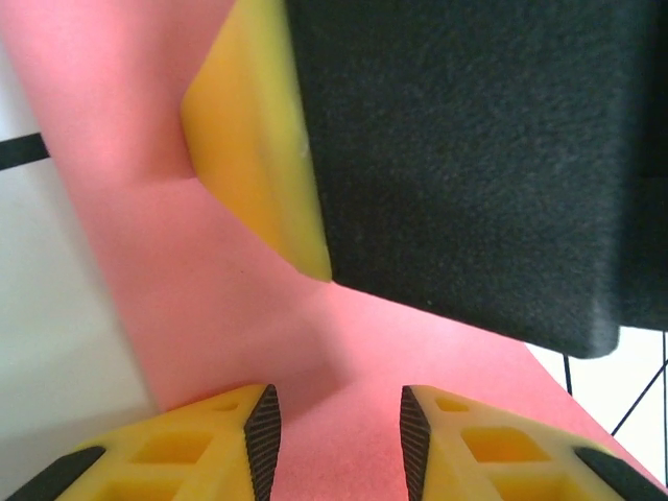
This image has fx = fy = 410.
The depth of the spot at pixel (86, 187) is 2.7 inches.
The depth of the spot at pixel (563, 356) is 6.7 inches.
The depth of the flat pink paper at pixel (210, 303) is 3.3 inches.
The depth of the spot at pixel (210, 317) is 3.3 inches.
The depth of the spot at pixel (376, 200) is 1.8 inches.
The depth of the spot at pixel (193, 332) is 3.2 inches.
